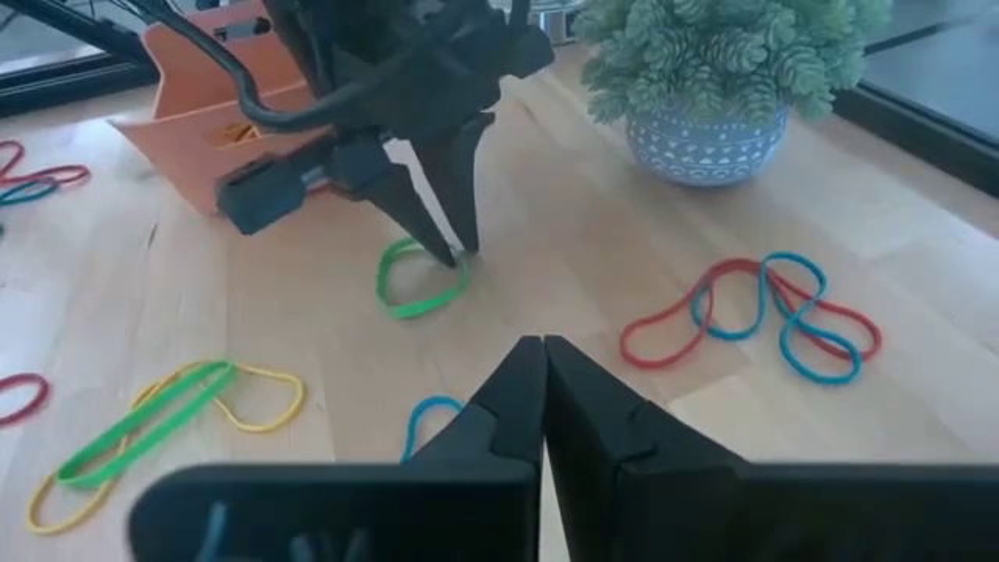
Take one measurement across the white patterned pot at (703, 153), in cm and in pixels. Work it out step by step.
True span: about 8.2 cm
Edges: (631, 146), (776, 146)
Apparent span = 776 - 631 = 145 px
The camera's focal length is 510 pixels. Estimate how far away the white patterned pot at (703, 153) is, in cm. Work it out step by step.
Distance = focal length * true span / apparent span = 510 * 8.2 / 145 = 28.8 cm
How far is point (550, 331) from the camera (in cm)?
25.6
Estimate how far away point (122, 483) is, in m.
0.218
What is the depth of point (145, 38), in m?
0.398
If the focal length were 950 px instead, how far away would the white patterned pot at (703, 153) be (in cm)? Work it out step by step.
Distance = focal length * true span / apparent span = 950 * 8.2 / 145 = 53.7 cm
